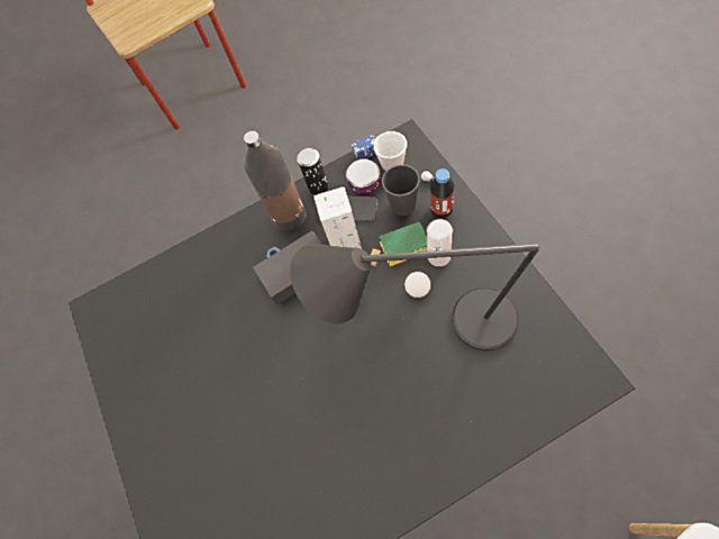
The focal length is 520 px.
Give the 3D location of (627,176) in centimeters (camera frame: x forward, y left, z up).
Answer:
(205.9, -105.8, 36.6)

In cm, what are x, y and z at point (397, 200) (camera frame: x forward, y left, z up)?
(122.1, -8.8, 16.2)

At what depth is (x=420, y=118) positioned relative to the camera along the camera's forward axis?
2.320m

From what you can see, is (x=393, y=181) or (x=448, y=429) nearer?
(x=448, y=429)

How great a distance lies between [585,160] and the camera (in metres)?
2.117

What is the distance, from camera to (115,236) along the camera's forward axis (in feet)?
7.419

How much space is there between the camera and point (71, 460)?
186.1 cm

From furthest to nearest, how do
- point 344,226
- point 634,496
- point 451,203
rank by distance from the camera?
1. point 634,496
2. point 451,203
3. point 344,226

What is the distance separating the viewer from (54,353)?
80.93 inches

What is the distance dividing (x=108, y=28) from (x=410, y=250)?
1764 mm

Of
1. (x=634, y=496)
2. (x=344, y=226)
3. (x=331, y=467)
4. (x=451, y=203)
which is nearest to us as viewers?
(x=331, y=467)

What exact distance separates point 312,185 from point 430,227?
1.161 ft

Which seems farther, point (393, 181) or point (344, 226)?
point (393, 181)

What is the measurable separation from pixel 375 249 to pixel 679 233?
1332mm

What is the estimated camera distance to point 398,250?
3.994ft

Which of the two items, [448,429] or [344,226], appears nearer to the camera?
[448,429]

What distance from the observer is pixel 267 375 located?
1168 mm

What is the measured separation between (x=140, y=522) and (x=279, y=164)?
31.34 inches

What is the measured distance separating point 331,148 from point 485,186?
0.693 meters

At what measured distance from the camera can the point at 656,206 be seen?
1989 millimetres

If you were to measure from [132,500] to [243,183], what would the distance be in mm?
1479

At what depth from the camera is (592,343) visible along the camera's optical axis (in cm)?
110.5

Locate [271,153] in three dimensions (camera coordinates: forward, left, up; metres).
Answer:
(1.105, 0.187, 0.246)
